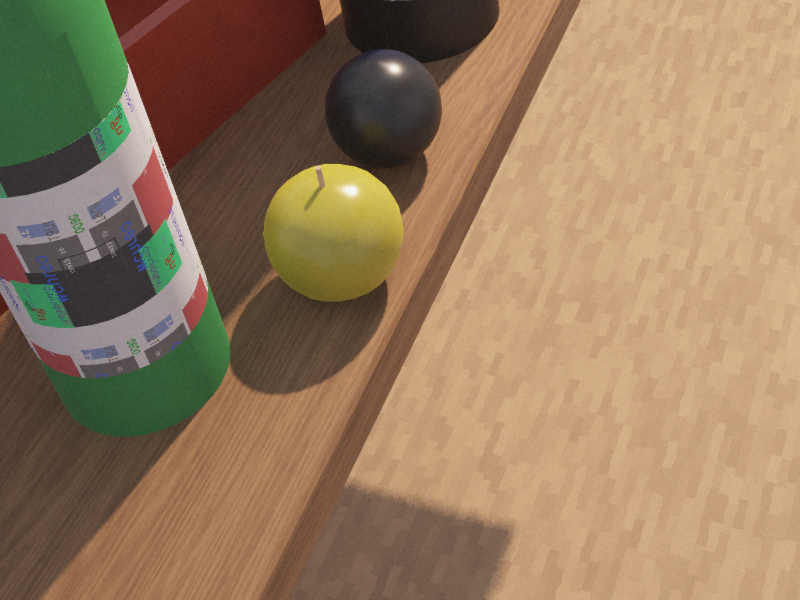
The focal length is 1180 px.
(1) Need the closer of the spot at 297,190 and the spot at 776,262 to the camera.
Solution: the spot at 297,190
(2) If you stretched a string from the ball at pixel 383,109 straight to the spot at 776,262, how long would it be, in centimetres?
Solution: ~98 centimeters
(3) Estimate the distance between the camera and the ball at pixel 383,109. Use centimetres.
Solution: ~54 centimeters
